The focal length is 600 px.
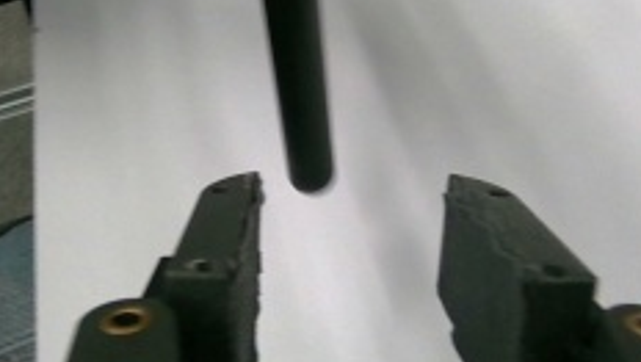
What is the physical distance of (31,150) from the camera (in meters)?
1.05

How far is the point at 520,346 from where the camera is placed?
7.6cm

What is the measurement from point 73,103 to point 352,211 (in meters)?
0.13

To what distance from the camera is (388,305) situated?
17.3 centimetres

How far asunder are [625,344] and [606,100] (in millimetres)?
154

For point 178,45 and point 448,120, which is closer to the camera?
point 448,120

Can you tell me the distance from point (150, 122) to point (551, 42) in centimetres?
15.0

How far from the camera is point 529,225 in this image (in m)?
0.09

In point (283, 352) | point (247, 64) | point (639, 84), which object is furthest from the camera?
point (247, 64)

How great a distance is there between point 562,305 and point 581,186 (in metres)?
0.12

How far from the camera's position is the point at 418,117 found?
0.21 meters

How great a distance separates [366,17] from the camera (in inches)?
9.43

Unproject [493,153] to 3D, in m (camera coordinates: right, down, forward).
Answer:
(0.055, -0.009, 0.196)

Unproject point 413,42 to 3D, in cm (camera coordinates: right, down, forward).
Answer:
(3.5, -5.2, 22.8)

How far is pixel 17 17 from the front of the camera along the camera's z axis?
1.27 metres

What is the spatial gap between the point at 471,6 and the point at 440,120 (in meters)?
0.06

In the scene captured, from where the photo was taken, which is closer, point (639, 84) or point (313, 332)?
point (313, 332)

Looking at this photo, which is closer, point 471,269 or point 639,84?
point 471,269

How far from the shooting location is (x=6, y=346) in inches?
11.14

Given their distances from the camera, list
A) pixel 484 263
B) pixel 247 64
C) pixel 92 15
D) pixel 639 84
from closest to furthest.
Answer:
1. pixel 484 263
2. pixel 639 84
3. pixel 247 64
4. pixel 92 15

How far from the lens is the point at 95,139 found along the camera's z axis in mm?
226

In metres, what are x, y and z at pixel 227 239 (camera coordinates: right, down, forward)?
(-0.013, 0.008, 0.083)

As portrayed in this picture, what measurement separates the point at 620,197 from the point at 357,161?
0.262 feet
